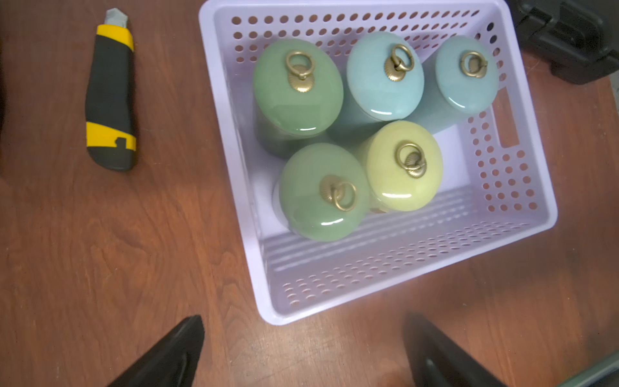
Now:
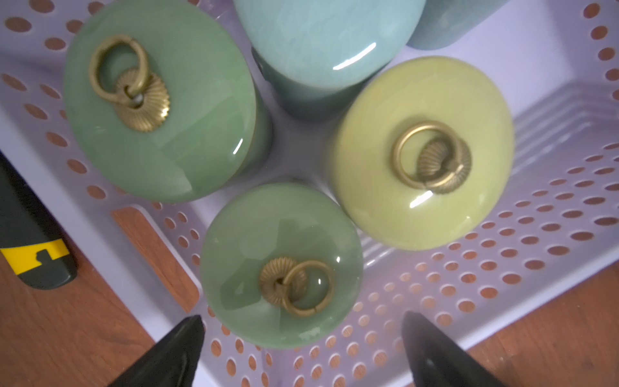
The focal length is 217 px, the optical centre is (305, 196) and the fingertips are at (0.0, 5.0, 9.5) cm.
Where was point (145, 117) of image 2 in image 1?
[299, 85]
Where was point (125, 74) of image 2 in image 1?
[301, 66]
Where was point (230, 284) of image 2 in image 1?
[304, 182]
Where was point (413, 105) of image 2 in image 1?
[407, 136]
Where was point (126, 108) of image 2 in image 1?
[296, 77]
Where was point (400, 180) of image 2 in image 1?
[397, 163]
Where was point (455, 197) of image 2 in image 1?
[417, 181]
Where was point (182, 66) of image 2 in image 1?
[321, 77]
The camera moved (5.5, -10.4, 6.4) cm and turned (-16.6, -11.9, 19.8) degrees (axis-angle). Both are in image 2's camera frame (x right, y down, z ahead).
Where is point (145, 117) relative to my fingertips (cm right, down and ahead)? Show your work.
Match in image 1: (299, 85)
Lens distortion: small
Corrected for the turn = (299, 85) rotated by (16.6, 11.9, -19.8) degrees = (289, -6)
Disparity in x = 289 − 145 = 144 px
Pixels from centre = 289 − 305 = -16 px
Depth = (focal length × move right − pixels from centre × move ahead) ÷ disparity = (217 × 5.5 − (-16) × 6.4) ÷ 144 = (1193.5 − (-102.4)) ÷ 144 = 1295.9 ÷ 144 = 9.0 cm
Right of the camera ≈ -6.6 cm
Down from the camera ≈ -3.1 cm
Offset = (right, down, depth) − fingertips = (-6.6, -3.1, 9.0) − (0.0, 5.0, 9.5) = (-6.6, -8.1, -0.5) cm
Is that point where the fingertips would close? no
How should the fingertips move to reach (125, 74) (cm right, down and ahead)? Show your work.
Match in image 1: (301, 66)
Lens distortion: small
Corrected for the turn = (301, 66) rotated by (16.6, 11.9, -19.8) degrees = (282, -35)
Disparity in x = 282 − 125 = 157 px
Pixels from centre = 282 − 305 = -23 px
Depth = (focal length × move right − pixels from centre × move ahead) ÷ disparity = (217 × 5.5 − (-23) × 6.4) ÷ 157 = (1193.5 − (-147.2)) ÷ 157 = 1340.7 ÷ 157 = 8.5 cm
Right of the camera ≈ -7.1 cm
Down from the camera ≈ -4.5 cm
Offset = (right, down, depth) − fingertips = (-7.1, -4.5, 8.5) − (0.0, 5.0, 9.5) = (-7.1, -9.5, -1.0) cm
Is that point where the fingertips would close? no
